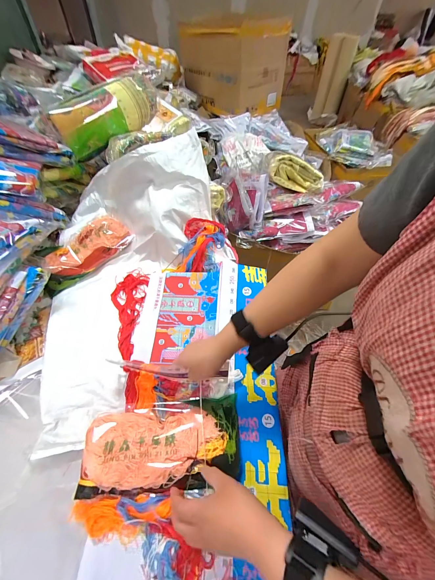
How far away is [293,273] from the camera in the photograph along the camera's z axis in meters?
0.356

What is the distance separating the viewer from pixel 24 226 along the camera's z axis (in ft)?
1.799

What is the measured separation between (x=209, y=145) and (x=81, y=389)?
728 mm

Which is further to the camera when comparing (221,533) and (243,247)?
(243,247)

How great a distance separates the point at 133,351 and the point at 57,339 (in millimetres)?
169

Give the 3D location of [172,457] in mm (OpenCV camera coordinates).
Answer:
(-73, 275, 405)

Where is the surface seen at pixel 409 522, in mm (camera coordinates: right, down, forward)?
(168, 203, 217)

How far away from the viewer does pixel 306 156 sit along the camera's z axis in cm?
172.8

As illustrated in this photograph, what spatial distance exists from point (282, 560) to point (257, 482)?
7.13 inches

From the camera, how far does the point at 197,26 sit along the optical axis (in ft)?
4.240

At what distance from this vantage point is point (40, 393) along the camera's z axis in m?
0.477

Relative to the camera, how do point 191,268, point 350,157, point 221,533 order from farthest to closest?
1. point 350,157
2. point 191,268
3. point 221,533

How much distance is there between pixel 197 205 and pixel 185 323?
1.141 feet

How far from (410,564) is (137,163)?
823mm

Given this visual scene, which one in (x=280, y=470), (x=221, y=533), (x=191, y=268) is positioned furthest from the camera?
(x=191, y=268)

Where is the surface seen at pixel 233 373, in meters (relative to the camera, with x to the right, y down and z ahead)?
(0.033, 0.175, 0.520)

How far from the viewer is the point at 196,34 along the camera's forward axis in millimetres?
1357

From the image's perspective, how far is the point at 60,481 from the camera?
424 millimetres

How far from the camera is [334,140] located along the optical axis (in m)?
1.689

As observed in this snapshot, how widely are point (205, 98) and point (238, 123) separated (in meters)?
0.298

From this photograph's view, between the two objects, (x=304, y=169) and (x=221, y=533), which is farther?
(x=304, y=169)

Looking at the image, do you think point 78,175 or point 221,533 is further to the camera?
point 78,175

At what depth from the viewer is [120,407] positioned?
489 millimetres
